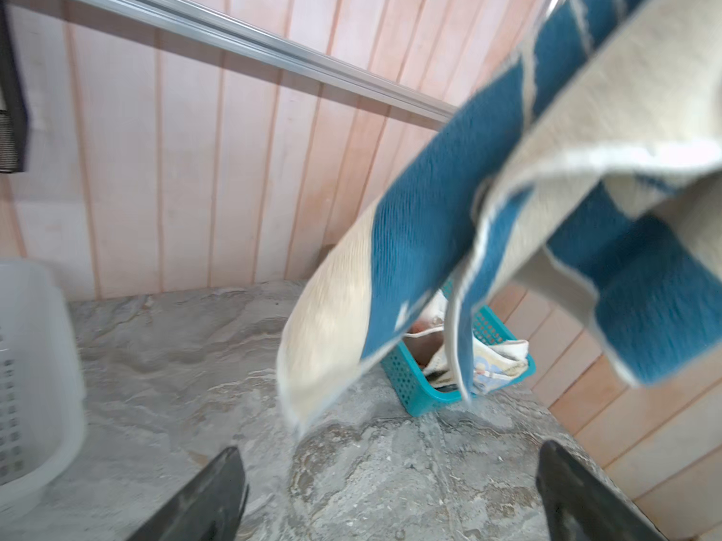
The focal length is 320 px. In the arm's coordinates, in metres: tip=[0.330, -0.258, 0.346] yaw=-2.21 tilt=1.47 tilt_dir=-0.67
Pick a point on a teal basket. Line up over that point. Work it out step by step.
Teal basket: pixel (407, 378)
Spot straight below the gripper: below the image
Offset right in the image ≈ 0.131 m
Offset up in the image ≈ 0.287 m
Image right, in the arm's axes = (cos(yaw), sin(yaw)) = (cos(-2.21), sin(-2.21)) = (-0.597, -0.803)
Image up, in the arm's axes = (-sin(yaw), cos(yaw)) = (0.803, -0.597)
Move = offset right × image right + offset up × image up = 0.131 × (-0.597, -0.803) + 0.287 × (0.803, -0.597) = (0.152, -0.277) m
Target = tip + move = (0.330, -0.258) + (0.152, -0.277) = (0.482, -0.535) m
Length of the move = √(0.152² + (-0.277)²) = 0.316 m
Lined up already (within 0.02 m)? 0.316 ≥ 0.02, so no
